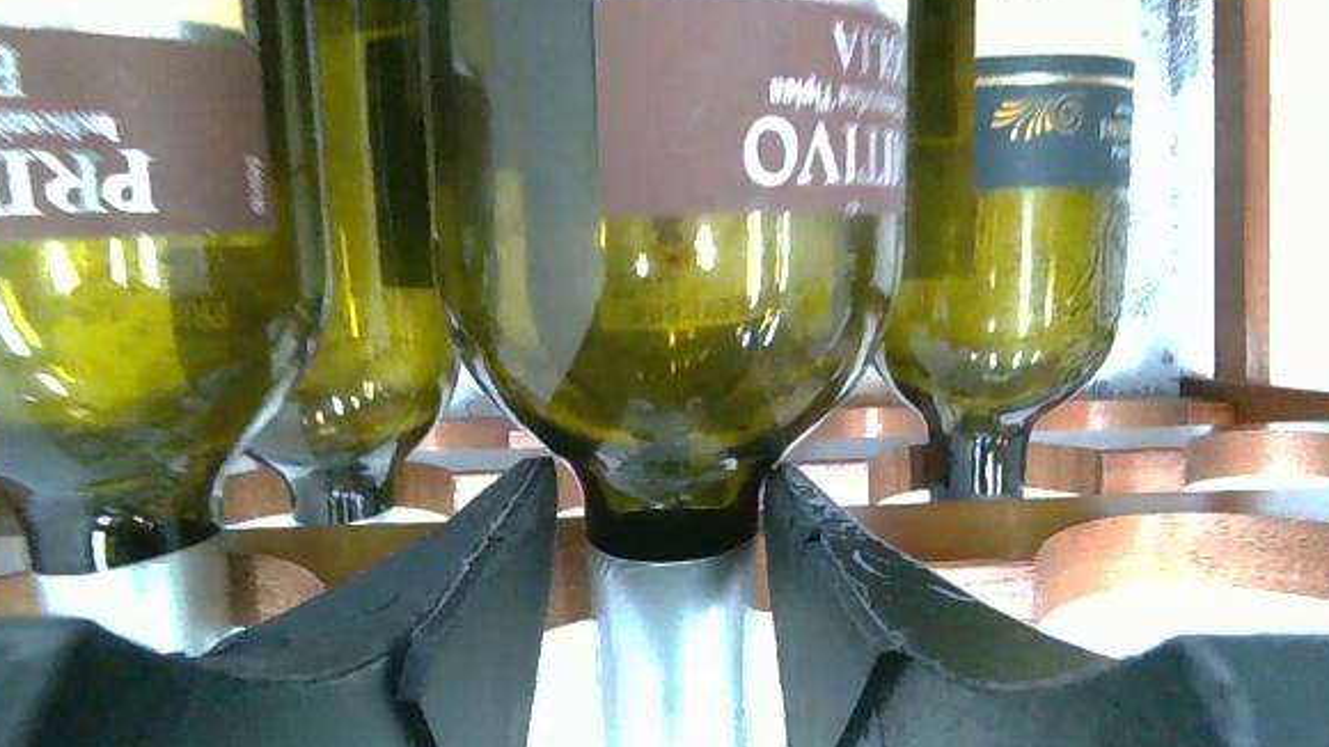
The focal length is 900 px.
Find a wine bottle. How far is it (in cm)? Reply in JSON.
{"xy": [672, 92], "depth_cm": 10.8}
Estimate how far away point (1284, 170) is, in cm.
41.5
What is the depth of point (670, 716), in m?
0.145
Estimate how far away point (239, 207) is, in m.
0.129
